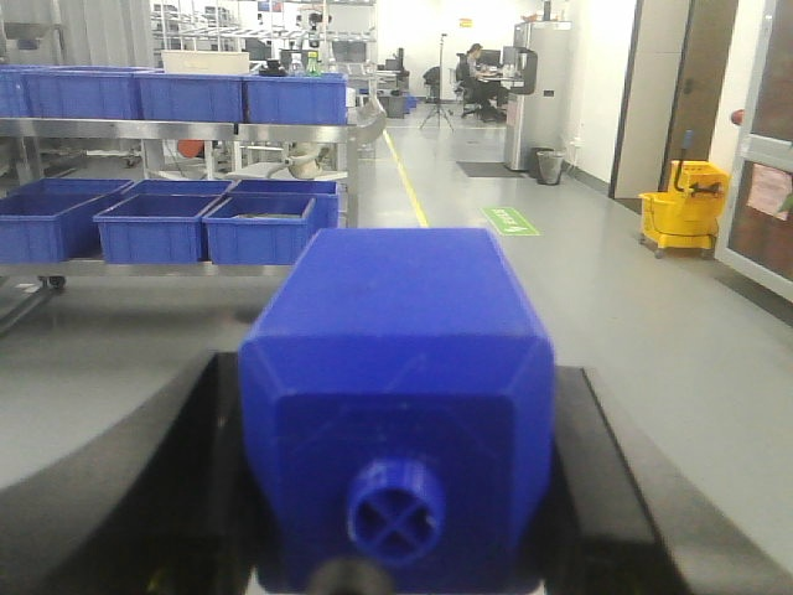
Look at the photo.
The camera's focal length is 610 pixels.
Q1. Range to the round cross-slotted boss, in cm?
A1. roughly 7.8cm

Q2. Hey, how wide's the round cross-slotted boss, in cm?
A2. roughly 1.2cm

